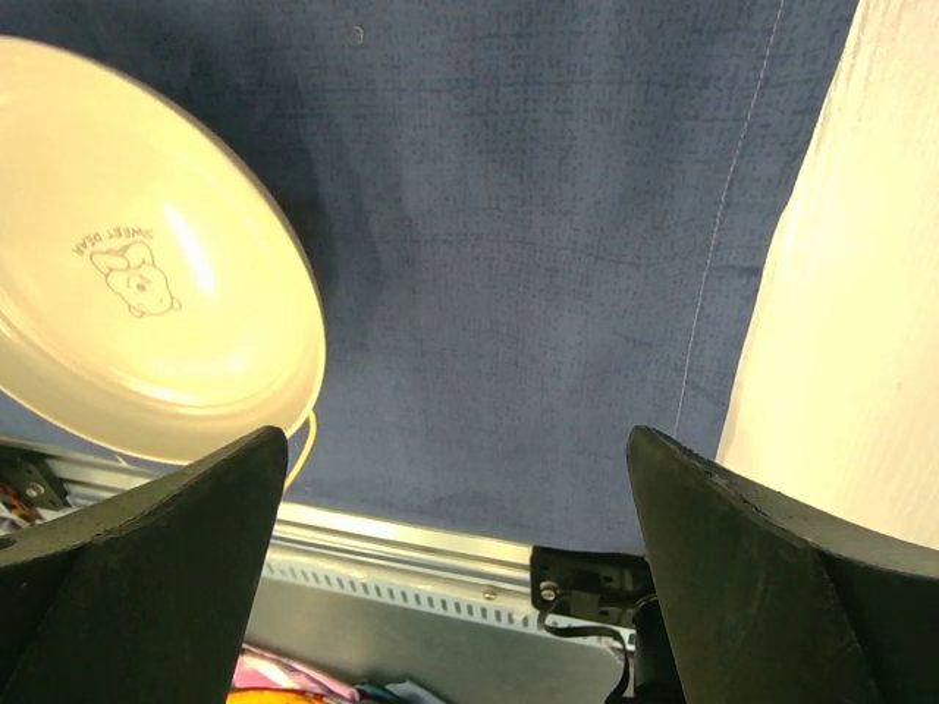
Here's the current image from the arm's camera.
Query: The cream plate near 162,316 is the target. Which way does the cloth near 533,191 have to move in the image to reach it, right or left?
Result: Left.
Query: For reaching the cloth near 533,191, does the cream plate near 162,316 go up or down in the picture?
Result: Up.
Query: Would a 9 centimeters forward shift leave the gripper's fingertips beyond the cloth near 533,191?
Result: Nope.
